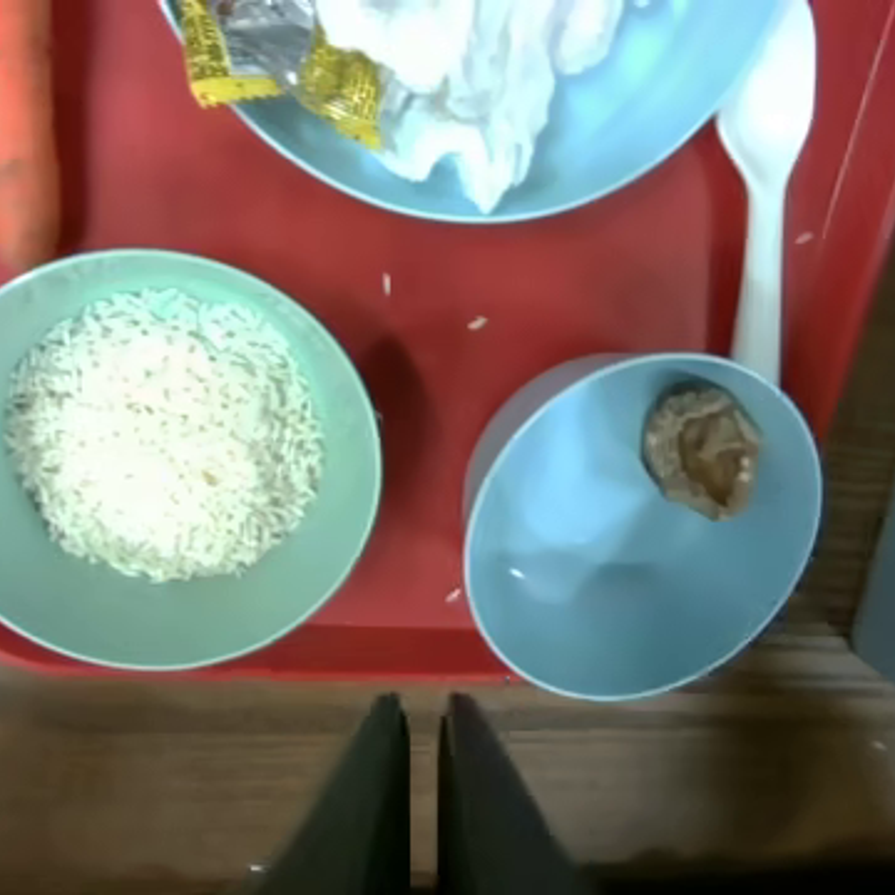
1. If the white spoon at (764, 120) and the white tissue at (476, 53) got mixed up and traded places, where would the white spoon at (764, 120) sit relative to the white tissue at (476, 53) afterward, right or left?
Left.
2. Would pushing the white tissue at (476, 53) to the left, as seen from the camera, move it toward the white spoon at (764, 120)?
No.
